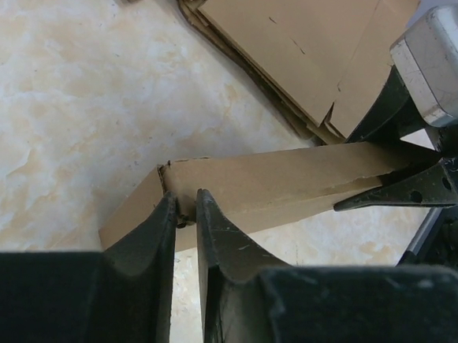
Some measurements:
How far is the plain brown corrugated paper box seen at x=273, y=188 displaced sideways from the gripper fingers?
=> 4.4 cm to the right
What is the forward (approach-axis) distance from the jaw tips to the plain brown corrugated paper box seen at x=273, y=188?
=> 1.7 cm
